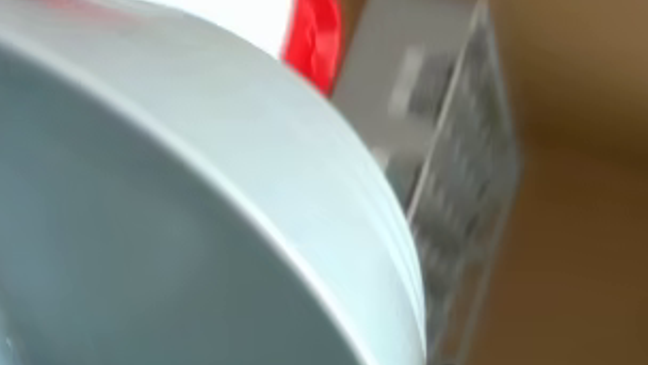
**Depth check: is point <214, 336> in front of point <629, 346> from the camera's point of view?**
yes

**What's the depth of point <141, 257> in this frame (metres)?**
0.14 m

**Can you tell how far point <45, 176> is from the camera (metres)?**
0.13 m

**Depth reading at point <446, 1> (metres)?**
0.63 m

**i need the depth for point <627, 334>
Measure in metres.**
0.88 m

